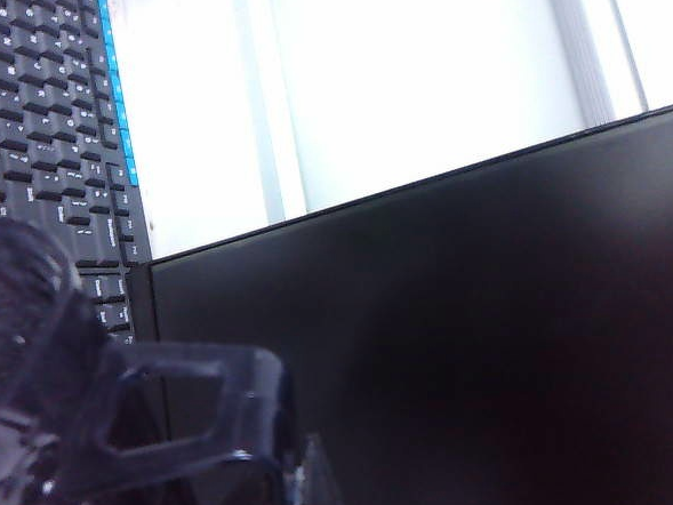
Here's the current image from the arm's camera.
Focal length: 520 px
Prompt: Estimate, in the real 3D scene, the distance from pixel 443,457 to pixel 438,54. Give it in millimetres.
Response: Best guess: 328 millimetres.

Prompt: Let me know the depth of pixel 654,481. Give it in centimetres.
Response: It's about 18.0 centimetres away.

